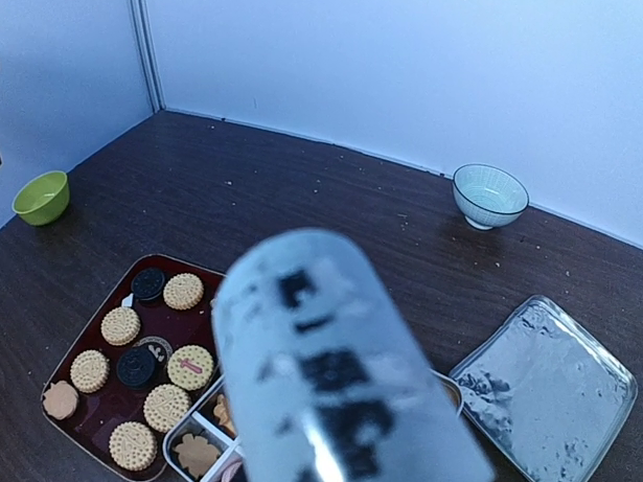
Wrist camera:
Between point (79, 142) and point (41, 334), the greater distance from the camera belongs to point (79, 142).
A string stretched from point (147, 18) to point (497, 412) would measure 37 inches.
Comparing point (25, 268) and point (46, 157), the smaller distance from the camera belongs to point (25, 268).
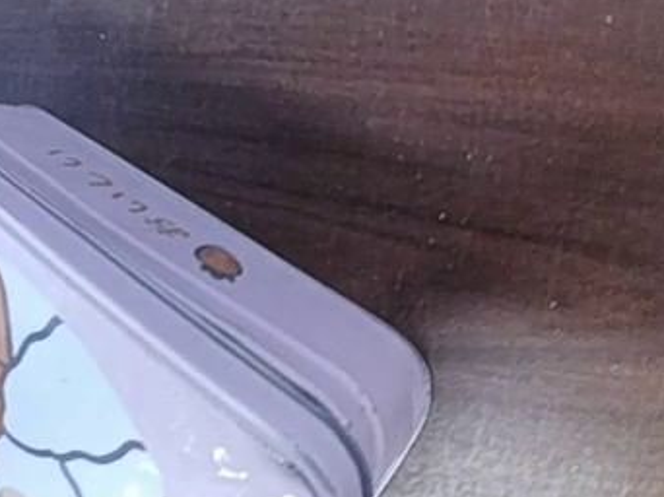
Between point (189, 424) and point (509, 185), the greater distance from the camera belongs to point (509, 185).
A string stretched from point (344, 82) to point (189, 424) would measure 4 inches.
Comparing point (344, 82) and point (43, 379), the smaller distance from the camera belongs to point (43, 379).
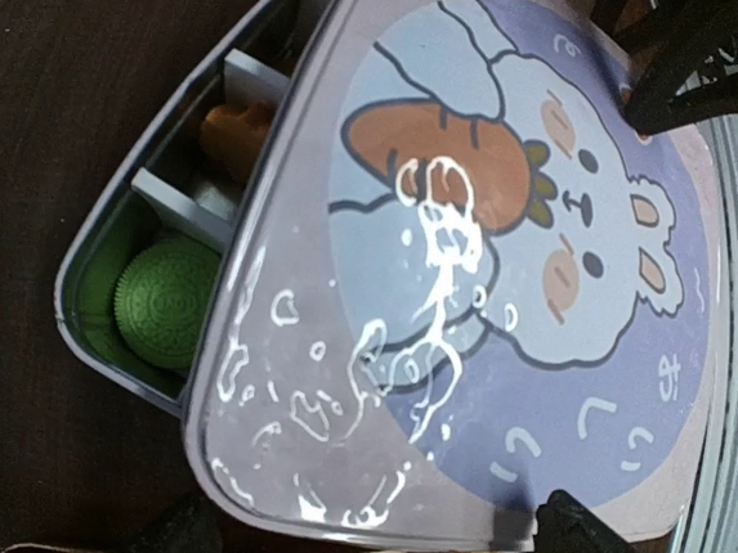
A string stretched from point (692, 536) to point (586, 264) would measure 10 inches.
Comparing point (586, 264) and point (287, 500), the smaller distance from the camera belongs to point (287, 500).
